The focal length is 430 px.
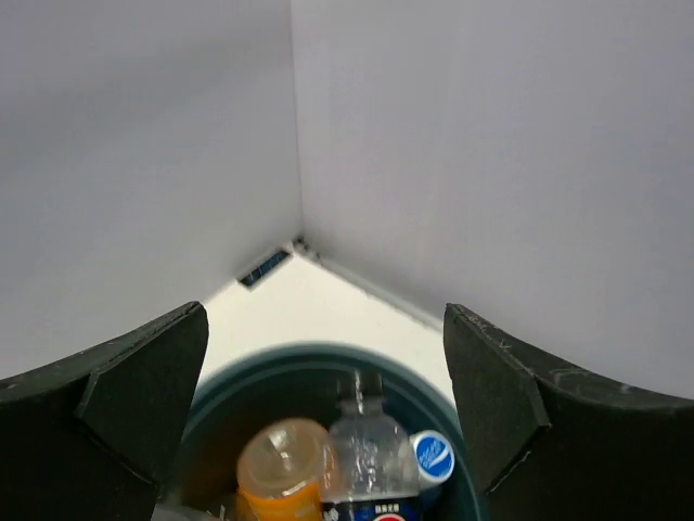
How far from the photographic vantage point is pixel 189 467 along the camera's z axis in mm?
314

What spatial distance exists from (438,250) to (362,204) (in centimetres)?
14.0

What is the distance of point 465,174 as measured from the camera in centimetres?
53.2

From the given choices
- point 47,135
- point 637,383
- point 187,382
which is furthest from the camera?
point 637,383

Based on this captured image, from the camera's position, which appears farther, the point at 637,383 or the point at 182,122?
the point at 637,383

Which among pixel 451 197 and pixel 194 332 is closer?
pixel 194 332

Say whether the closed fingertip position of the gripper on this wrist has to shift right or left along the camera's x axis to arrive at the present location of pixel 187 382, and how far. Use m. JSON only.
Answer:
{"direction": "left", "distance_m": 0.041}

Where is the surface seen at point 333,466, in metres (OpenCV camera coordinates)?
(-0.003, 0.111, 0.233)

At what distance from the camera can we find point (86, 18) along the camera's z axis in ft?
1.265

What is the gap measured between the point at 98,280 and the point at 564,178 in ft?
1.806

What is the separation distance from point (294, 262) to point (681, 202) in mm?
536

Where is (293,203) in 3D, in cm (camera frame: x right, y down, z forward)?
(-8.0, -10.8, 75.4)

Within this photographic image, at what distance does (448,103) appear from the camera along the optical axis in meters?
0.496

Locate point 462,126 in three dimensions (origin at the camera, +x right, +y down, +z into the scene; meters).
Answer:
(0.146, -0.163, 0.500)

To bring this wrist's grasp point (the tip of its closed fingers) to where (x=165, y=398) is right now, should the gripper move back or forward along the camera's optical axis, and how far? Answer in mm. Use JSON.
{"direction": "back", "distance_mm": 35}

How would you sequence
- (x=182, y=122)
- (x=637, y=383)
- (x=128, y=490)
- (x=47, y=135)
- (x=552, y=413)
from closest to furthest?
(x=552, y=413) → (x=128, y=490) → (x=47, y=135) → (x=182, y=122) → (x=637, y=383)

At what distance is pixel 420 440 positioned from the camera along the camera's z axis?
0.873 ft

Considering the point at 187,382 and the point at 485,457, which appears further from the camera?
the point at 187,382

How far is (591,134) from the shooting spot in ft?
1.381

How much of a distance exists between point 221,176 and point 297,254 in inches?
8.53

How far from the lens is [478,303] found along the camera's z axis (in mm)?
636

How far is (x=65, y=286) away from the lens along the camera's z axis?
1.573 feet

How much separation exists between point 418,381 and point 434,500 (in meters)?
0.078

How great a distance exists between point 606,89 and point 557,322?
30.1 centimetres

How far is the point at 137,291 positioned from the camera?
0.564 metres

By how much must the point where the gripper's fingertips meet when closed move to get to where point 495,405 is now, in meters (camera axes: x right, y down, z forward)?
(0.042, 0.016, -0.051)

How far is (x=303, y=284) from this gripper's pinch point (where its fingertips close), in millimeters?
565
